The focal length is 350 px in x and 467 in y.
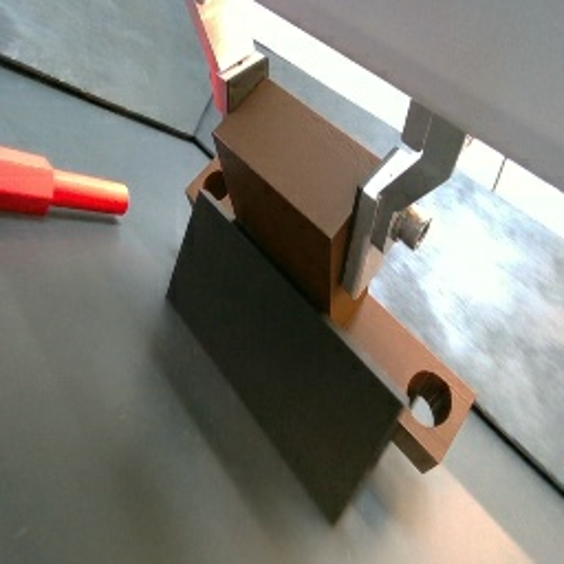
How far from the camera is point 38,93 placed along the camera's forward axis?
314 mm

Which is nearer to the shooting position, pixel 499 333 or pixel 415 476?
pixel 415 476

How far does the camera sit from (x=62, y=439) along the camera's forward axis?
104 mm

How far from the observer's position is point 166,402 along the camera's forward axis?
0.444 feet

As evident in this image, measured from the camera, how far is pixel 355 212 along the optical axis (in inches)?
4.46

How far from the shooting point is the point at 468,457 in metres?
0.24

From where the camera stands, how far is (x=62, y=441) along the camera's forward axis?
0.10 m

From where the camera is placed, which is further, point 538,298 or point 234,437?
point 538,298

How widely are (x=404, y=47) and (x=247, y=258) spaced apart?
103 millimetres

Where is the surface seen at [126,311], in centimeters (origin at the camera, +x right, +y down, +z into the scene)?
(-7.0, 1.0, 16.2)

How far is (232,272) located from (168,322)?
0.132 feet

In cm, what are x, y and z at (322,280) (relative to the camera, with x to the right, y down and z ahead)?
(1.8, -0.1, 12.9)

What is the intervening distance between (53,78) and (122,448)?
34.9 centimetres

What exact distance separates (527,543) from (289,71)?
1.719ft

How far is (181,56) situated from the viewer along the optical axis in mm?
487

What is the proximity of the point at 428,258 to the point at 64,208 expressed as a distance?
1.116 ft

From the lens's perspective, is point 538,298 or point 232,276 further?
point 538,298

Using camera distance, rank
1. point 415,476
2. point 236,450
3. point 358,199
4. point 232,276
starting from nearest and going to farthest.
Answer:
point 358,199
point 236,450
point 232,276
point 415,476

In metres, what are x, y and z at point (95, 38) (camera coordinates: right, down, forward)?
(-0.200, -0.206, 0.381)

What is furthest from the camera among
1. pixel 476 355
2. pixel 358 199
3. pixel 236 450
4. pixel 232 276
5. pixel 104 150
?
pixel 476 355

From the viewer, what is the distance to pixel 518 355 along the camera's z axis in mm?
322

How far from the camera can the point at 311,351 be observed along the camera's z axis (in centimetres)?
13.8

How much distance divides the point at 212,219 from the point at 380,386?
9.5 centimetres
